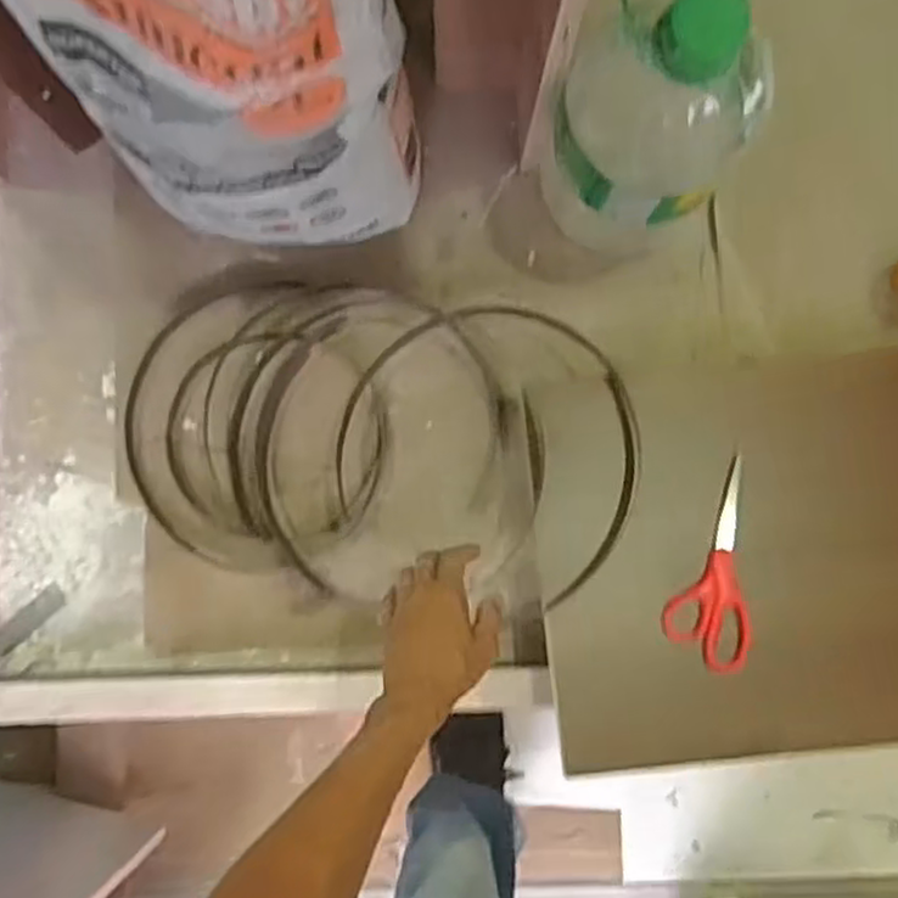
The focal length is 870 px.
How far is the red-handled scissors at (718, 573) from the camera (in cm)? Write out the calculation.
Edges: (729, 465), (742, 668)
Real size parallel to the image plane ≈ 17.6 cm
Size in the image = √((742 - 729)² + (668 - 465)²) = 203 px
Depth = focal length × real size / size in the image = 870 × 17.6 / 203 = 75.4 cm
